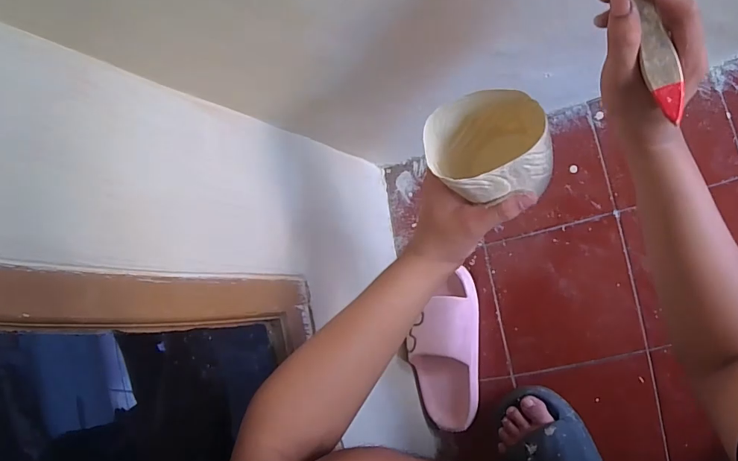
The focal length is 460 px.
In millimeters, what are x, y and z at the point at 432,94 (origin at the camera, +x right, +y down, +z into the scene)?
(76, -171, 556)

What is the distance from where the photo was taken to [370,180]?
0.716 meters

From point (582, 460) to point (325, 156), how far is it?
0.542 meters

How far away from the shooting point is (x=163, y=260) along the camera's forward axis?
38.3 centimetres

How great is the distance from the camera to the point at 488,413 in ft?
2.026

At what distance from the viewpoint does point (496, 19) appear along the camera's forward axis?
15.32 inches

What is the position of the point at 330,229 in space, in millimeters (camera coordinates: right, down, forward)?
(-52, -1, 617)

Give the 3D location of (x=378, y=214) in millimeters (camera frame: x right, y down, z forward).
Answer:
(15, -24, 716)

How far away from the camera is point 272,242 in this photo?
521mm

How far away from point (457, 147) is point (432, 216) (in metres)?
0.068

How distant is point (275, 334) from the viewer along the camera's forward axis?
0.514 m

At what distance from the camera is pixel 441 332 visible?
0.623 metres

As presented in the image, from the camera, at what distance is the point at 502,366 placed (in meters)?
0.633

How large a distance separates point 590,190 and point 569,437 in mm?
345

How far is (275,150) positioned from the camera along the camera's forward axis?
0.544m
